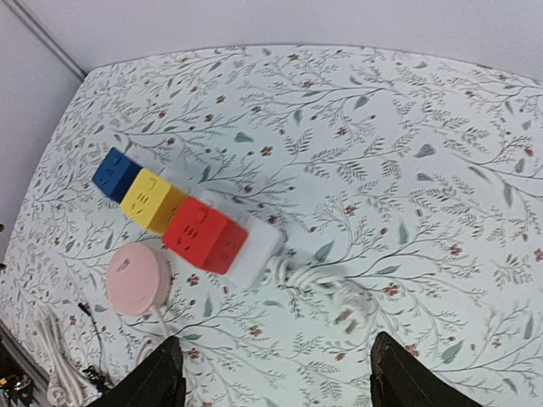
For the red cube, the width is 78 millimetres.
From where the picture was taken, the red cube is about 274 millimetres away.
